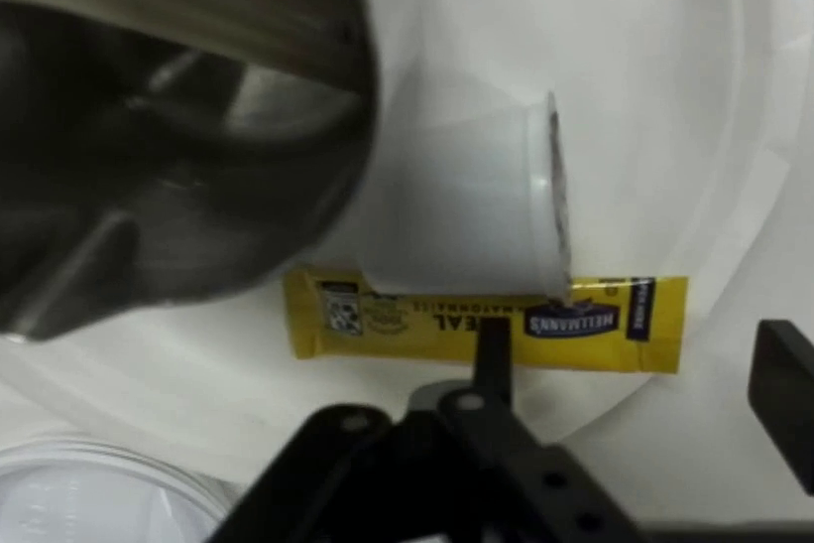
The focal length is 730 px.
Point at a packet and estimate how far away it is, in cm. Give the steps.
Location: (444, 335)
Opposite edges: (286, 317), (683, 325)
Apparent size = √((683 − 286)² + (325 − 317)²) = 397 px
Actual size ≈ 10.7 cm
Distance from the camera = focal length × actual size / apparent size = 730 × 10.7 / 397 = 19.7 cm
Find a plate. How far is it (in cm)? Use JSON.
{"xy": [652, 48], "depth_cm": 17.7}
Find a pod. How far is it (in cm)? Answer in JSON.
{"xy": [469, 201], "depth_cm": 15.3}
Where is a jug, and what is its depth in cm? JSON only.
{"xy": [118, 156], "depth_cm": 12.9}
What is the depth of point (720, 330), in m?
0.22
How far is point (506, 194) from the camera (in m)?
0.15
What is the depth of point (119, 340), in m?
0.20
